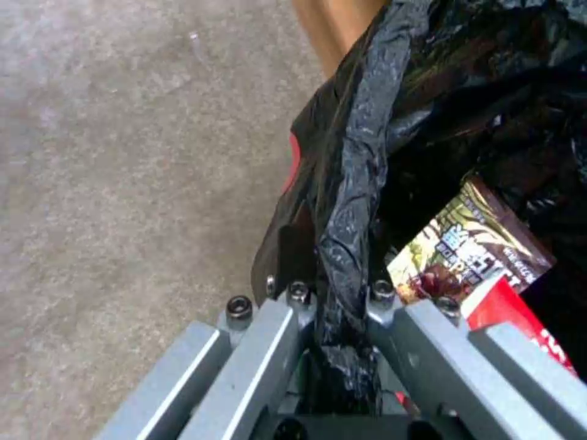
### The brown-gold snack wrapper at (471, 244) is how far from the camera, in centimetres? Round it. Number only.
23

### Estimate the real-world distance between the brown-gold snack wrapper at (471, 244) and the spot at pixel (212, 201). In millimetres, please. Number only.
289

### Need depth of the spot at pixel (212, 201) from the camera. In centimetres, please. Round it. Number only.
39

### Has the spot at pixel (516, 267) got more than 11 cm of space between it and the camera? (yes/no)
Yes

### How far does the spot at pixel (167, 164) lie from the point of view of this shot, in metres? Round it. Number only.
0.36

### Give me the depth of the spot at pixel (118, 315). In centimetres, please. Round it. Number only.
31

